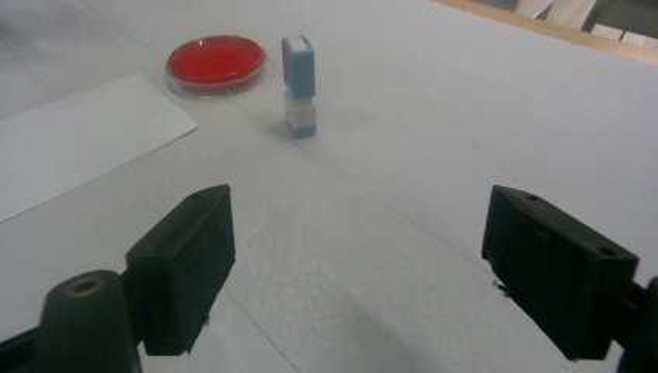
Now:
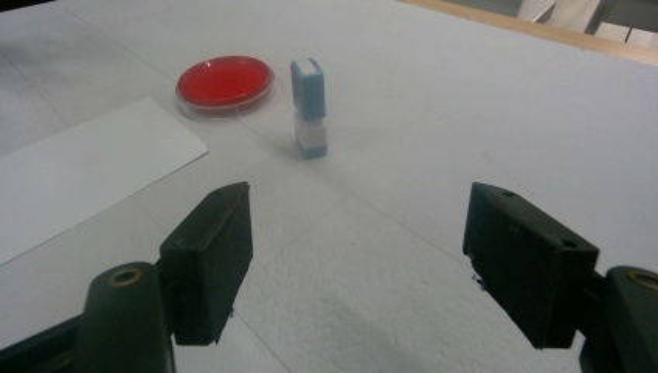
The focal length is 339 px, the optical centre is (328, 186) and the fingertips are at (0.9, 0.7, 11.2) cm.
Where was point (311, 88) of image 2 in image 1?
[301, 65]
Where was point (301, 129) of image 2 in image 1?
[291, 108]
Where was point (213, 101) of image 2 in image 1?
[203, 79]
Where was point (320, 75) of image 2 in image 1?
[311, 52]
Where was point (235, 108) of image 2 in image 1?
[225, 86]
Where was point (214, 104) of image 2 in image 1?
[205, 82]
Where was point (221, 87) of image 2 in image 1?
[212, 66]
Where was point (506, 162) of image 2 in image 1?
[493, 149]
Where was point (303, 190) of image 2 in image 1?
[290, 168]
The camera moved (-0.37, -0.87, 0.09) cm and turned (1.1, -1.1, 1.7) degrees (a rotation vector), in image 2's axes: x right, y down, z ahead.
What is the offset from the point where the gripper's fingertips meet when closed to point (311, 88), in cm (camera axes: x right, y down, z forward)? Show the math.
In image 1: (301, 65)
Lens distortion: small
With the camera's turn undone = (301, 65) rotated by (-1.1, 1.1, -1.7) degrees = (304, 73)
Shift in y = 73 - 88 = -15 px
Pixels from centre = 73 - 186 = -113 px
Depth = (focal length * move down - pixels from centre * move ahead) / shift = (339 * (-0.87) - (-113) * 0.09) / (-15) = (-294.93 - (-10.17)) / (-15) = -284.76 / (-15) = 19.0 cm
Right of the camera = (x - centre x) * depth / focal length = (311 - 328) * 19.0 / 339 = -1.0 cm
Down from the camera = (y - centre y) * depth / focal length = (88 - 186) * 19.0 / 339 = -5.5 cm
From the fingertips = (right, down, depth) - fingertips = (-1.0, -5.5, 19.0) - (0.9, 0.7, 11.2) = (-1.9, -6.2, 7.8) cm
Between the fingers? no
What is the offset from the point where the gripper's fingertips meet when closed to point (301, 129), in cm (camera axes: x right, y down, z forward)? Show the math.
In image 1: (291, 108)
Lens distortion: small
With the camera's turn undone = (291, 108) rotated by (-1.1, 1.1, -1.7) degrees = (296, 116)
Shift in y = 116 - 129 = -13 px
Pixels from centre = 116 - 186 = -70 px
Depth = (focal length * move down - pixels from centre * move ahead) / shift = (339 * (-0.87) - (-70) * 0.09) / (-13) = (-294.93 - (-6.3)) / (-13) = -288.63 / (-13) = 22.2 cm
Right of the camera = (x - centre x) * depth / focal length = (301 - 328) * 22.2 / 339 = -1.8 cm
Down from the camera = (y - centre y) * depth / focal length = (129 - 186) * 22.2 / 339 = -3.7 cm
From the fingertips = (right, down, depth) - fingertips = (-1.8, -3.7, 22.2) - (0.9, 0.7, 11.2) = (-2.7, -4.4, 11.0) cm
Between the fingers? no
